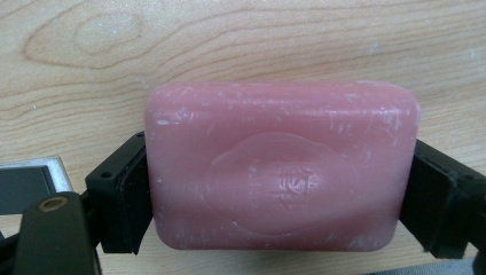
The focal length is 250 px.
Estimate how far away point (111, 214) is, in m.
0.066
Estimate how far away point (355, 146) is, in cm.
6.3
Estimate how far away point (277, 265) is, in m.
0.114
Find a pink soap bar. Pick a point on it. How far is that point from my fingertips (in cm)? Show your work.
Where the fingertips would meet: pixel (265, 142), depth ≈ 11.2 cm
Pink soap bar: pixel (279, 157), depth ≈ 6.3 cm
Ahead = object depth - fingertip depth = 6.3 - 11.2 = -4.9 cm
Right of the fingertips ≈ -0.1 cm
Down from the fingertips ≈ 0.3 cm
Straight-line distance = sqrt(ahead^2 + right^2 + down^2) = sqrt((-4.9)^2 + (-0.1)^2 + 0.3^2) = 4.9 cm
